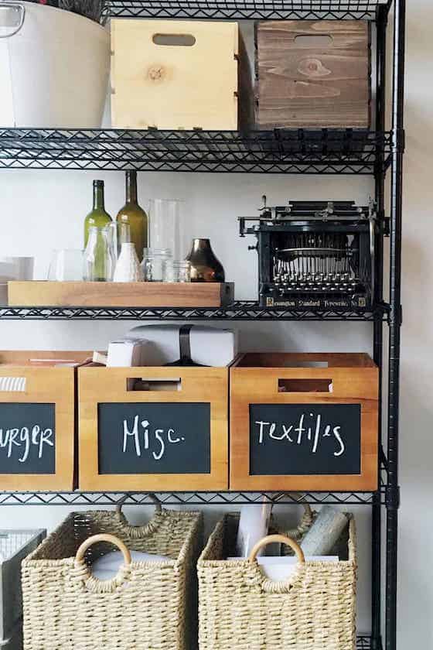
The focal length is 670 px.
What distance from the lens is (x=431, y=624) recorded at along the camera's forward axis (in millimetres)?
1932

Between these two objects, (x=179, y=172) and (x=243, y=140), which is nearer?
(x=243, y=140)

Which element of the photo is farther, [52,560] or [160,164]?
[160,164]

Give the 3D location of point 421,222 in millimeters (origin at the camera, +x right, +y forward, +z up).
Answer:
(575, 1869, 287)

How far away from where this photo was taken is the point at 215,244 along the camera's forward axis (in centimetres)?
189

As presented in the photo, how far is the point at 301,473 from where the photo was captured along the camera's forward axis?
152cm

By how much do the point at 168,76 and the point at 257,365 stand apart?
0.75 m

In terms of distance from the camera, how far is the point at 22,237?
1896mm

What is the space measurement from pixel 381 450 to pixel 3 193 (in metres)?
1.24

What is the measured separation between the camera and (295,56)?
1.51 metres

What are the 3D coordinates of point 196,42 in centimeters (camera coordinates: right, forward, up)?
(-4, 151, 64)

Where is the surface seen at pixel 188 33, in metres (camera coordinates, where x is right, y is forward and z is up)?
(-0.06, 1.51, 0.66)

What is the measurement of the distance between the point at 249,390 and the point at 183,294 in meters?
0.27

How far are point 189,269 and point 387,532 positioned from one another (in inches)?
30.3

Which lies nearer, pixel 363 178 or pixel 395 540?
pixel 395 540

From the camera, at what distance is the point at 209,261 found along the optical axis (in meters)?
1.66

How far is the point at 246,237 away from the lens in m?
1.88

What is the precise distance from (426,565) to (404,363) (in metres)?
0.59

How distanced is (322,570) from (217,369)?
0.50m

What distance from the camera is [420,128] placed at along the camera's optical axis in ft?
6.09

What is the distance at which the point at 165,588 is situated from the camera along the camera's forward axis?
4.85ft
